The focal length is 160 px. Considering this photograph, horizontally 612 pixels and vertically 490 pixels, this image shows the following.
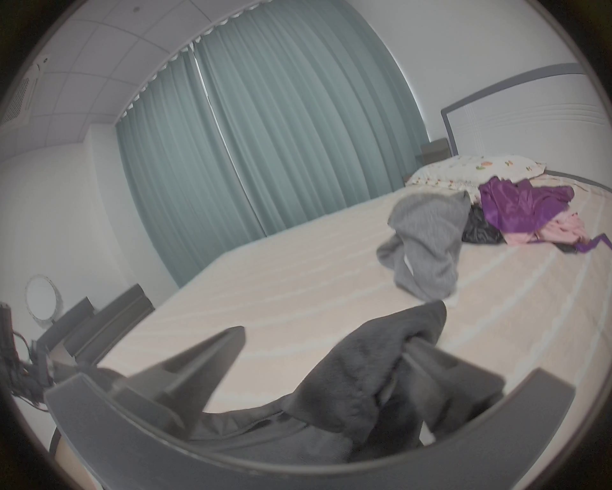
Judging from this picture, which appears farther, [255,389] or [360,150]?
[360,150]

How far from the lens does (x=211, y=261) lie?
169.7cm

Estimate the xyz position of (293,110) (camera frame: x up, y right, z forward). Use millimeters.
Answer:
(1082, -100, 1106)

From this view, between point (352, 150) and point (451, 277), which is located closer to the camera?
point (451, 277)

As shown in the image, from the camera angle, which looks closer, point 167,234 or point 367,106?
point 367,106

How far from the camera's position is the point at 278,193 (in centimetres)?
136.2

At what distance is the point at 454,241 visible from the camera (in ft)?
0.731

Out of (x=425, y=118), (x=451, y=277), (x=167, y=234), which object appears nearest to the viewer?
(x=451, y=277)

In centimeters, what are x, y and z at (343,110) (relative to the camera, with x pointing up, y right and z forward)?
(106.5, 30.5, 107.2)

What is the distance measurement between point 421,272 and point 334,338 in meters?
0.151

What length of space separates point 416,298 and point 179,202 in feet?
6.763

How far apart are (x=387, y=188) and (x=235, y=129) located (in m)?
1.403

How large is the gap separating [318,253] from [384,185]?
42.39 inches

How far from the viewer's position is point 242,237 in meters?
1.543

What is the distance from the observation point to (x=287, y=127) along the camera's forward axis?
1162 millimetres

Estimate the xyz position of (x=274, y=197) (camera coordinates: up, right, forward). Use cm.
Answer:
(41.0, -26.2, 137.9)

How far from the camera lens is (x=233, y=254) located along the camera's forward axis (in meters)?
1.137

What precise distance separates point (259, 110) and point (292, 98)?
0.288m

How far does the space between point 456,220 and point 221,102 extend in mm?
1840

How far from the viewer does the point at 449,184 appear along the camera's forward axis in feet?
1.881

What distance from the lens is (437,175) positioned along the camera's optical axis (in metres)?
0.661

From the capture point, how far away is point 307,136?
46.27 inches

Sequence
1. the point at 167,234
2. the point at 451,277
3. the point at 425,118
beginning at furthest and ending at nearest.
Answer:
the point at 167,234, the point at 425,118, the point at 451,277
